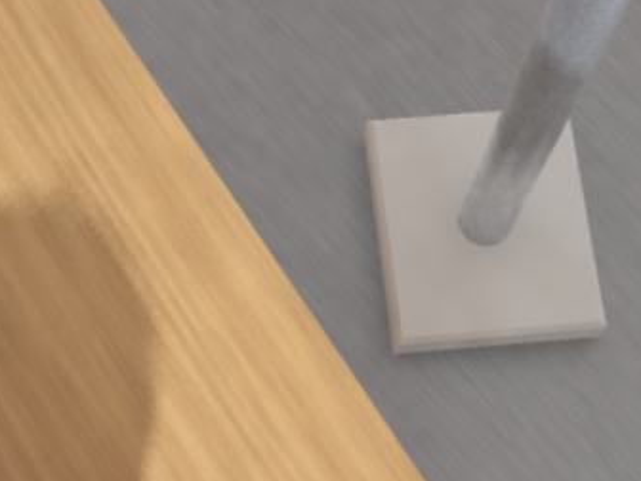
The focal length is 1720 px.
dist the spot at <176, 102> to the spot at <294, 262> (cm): 7.9
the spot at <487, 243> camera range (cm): 63.8
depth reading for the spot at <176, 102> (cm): 66.8
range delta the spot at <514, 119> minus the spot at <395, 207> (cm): -9.6
